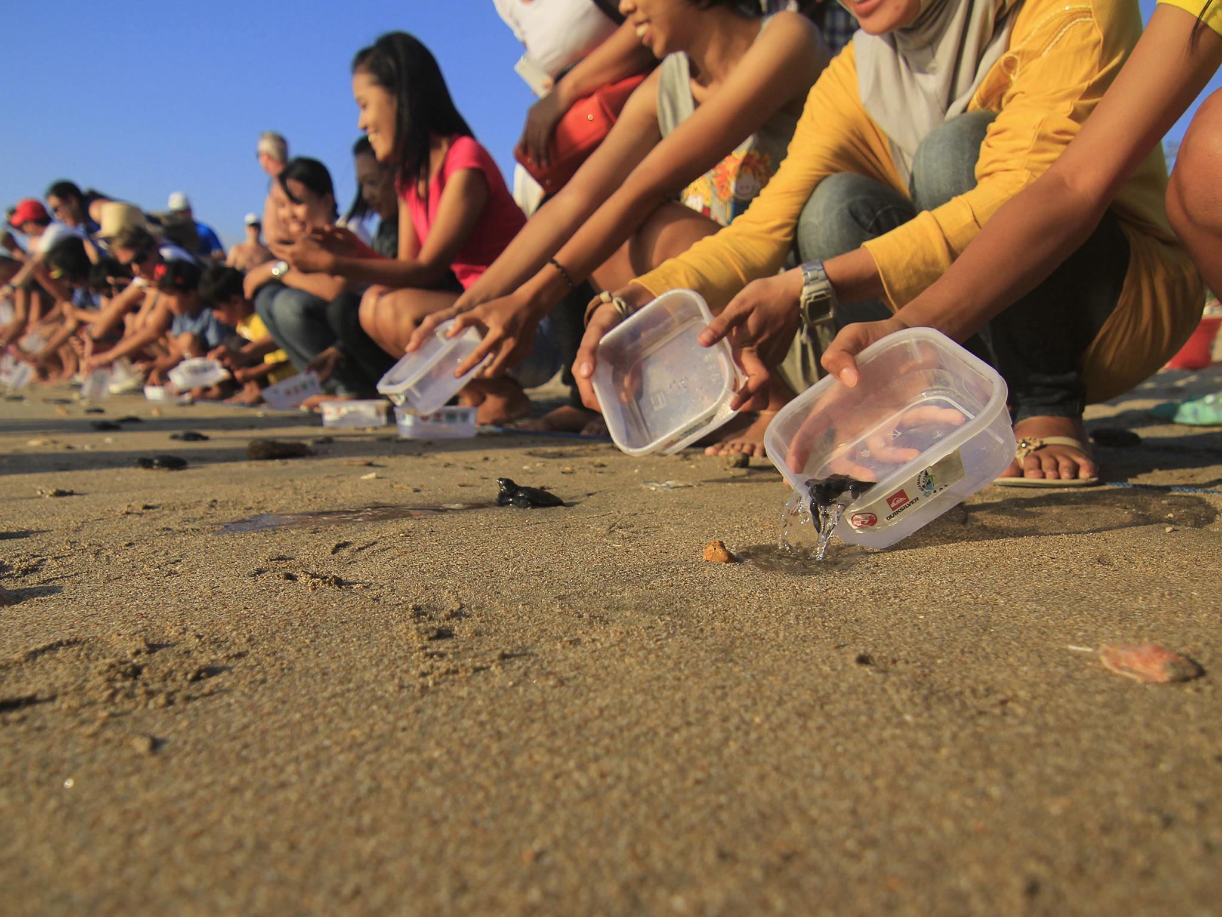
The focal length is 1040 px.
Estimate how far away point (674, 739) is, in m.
0.490
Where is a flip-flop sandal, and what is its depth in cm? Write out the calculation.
Location: (1046, 482)
Edges: (994, 478), (1092, 459)
Size in pixels = sqrt((1092 - 994)**2 + (478 - 459)**2) = 100 px
Real size ~ 9.1 cm
Distance from the camera = focal length * real size / size in pixels = 1040 * 9.1 / 100 = 94.6 cm
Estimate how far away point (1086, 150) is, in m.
0.765
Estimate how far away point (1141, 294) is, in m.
0.958
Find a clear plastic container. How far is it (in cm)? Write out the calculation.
Location: (898, 436)
Edges: (781, 472), (1003, 399)
Size in pixels = sqrt((1003 - 781)**2 + (472 - 399)**2) = 234 px
Real size ~ 17.1 cm
Distance from the camera = focal length * real size / size in pixels = 1040 * 17.1 / 234 = 76.0 cm
